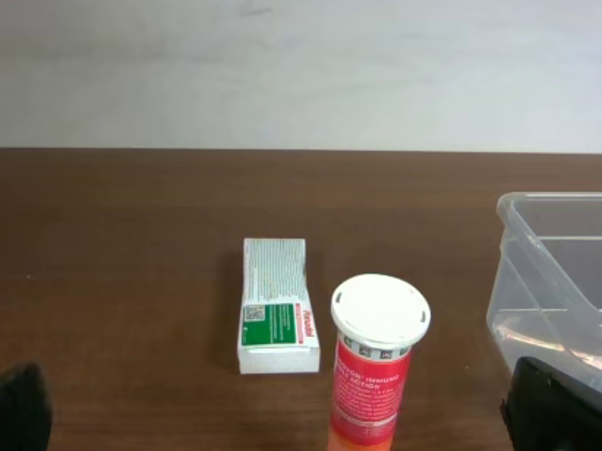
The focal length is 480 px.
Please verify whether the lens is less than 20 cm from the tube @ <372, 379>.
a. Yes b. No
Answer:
a
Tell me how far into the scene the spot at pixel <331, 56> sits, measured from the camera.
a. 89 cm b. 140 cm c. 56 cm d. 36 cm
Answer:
c
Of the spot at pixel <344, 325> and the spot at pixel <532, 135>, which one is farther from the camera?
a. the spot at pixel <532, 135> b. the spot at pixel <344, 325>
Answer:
a
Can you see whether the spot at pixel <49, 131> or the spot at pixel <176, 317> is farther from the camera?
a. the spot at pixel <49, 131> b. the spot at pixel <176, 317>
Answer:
a
